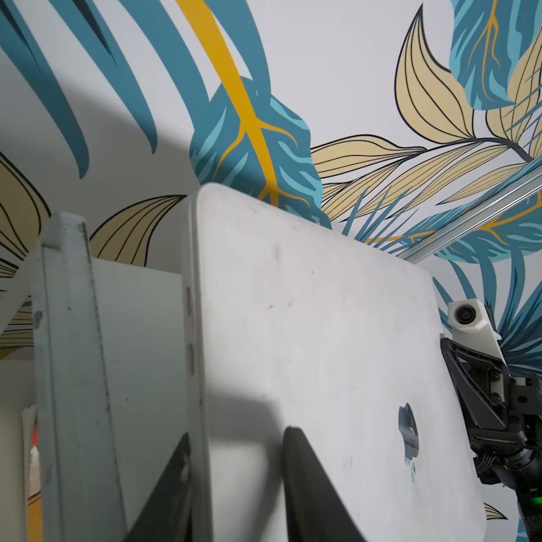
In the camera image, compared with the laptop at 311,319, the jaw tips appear lower.
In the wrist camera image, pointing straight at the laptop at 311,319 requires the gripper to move up.
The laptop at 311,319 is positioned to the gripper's right.
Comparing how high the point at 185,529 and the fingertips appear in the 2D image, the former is lower.
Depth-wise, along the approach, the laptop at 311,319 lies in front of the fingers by 0.044 meters.
